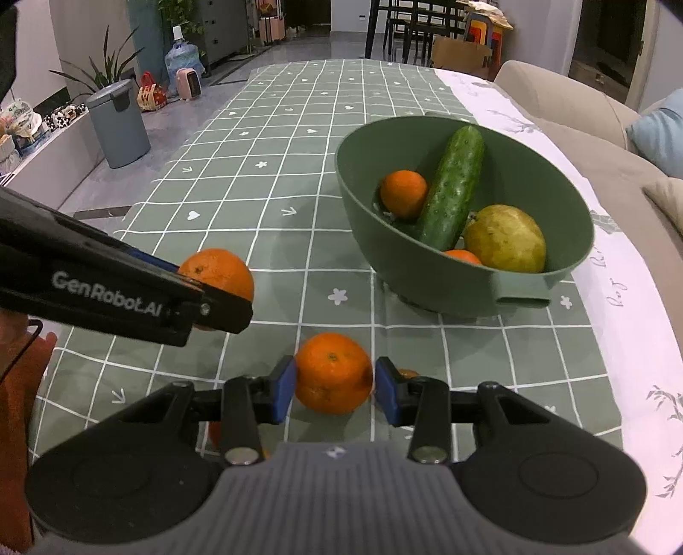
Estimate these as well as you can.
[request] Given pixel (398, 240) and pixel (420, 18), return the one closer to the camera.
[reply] Pixel (398, 240)
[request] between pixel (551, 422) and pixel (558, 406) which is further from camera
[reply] Pixel (558, 406)
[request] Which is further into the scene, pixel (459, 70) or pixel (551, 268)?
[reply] Pixel (459, 70)
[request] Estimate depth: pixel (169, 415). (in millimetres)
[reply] Roughly 67 millimetres
